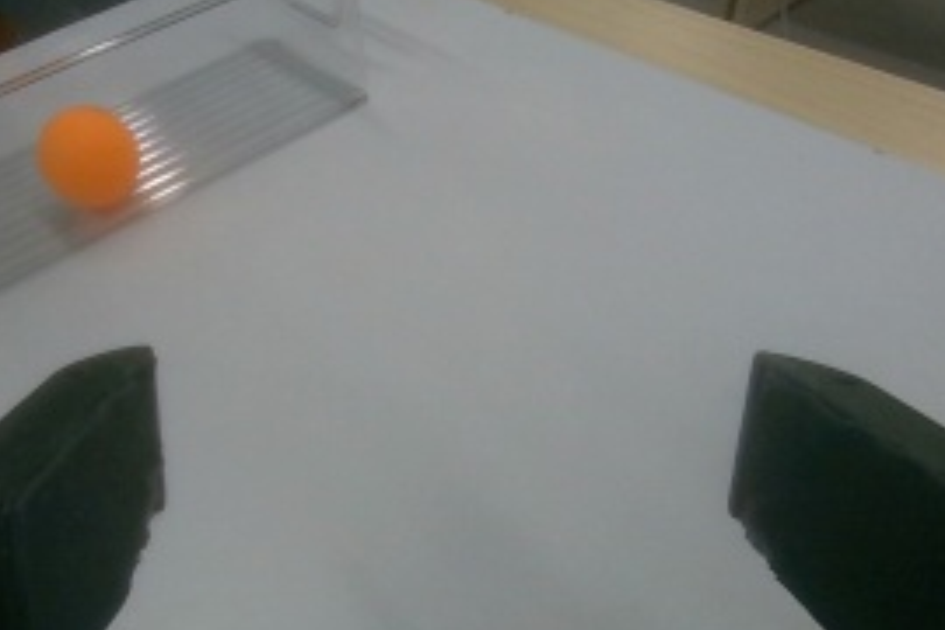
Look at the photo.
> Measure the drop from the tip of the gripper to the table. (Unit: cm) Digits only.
10.6
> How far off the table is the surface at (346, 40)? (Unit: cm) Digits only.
3.5
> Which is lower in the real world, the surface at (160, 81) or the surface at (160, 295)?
surface at (160, 295)
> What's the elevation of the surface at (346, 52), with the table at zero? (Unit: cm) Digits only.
3.0
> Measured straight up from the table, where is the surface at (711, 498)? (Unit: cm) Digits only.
0.0
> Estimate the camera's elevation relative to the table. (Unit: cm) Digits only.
19.3
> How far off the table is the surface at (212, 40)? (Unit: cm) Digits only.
5.9
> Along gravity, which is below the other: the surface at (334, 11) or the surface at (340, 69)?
surface at (340, 69)
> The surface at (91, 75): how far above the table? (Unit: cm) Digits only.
6.5
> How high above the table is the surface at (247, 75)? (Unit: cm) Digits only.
3.9
